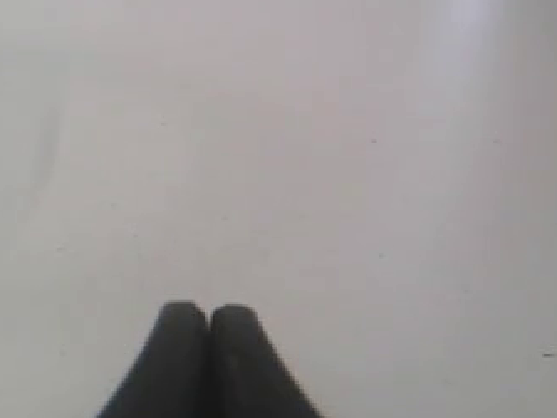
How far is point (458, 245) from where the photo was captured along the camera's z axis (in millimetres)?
370

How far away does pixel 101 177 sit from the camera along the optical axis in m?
0.391

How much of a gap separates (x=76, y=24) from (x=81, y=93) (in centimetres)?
7.9

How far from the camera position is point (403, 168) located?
410 mm

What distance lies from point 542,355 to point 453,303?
0.037m

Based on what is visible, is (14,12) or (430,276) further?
(14,12)

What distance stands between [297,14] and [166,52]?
9.6cm

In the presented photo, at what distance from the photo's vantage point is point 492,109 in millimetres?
452

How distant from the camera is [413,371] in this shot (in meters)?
0.317

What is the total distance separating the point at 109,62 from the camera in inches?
18.48

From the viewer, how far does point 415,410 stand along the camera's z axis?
0.997ft

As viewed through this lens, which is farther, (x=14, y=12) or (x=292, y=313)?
(x=14, y=12)

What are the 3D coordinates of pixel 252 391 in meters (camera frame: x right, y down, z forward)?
(-0.003, 0.020, 0.092)

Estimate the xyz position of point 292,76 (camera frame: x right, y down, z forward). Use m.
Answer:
(0.008, -0.075, 0.468)

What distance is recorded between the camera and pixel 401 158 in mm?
416

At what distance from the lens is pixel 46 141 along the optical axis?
410 millimetres

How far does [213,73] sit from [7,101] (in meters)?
0.116

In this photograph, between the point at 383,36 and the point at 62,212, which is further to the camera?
the point at 383,36

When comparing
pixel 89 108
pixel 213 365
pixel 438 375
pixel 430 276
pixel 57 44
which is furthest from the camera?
pixel 57 44

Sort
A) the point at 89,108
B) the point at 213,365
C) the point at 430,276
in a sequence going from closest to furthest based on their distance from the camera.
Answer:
the point at 213,365 < the point at 430,276 < the point at 89,108

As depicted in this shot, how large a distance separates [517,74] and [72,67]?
254 mm

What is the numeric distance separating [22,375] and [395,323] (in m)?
0.143

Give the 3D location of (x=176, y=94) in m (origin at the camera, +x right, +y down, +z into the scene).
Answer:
(-0.055, -0.063, 0.447)
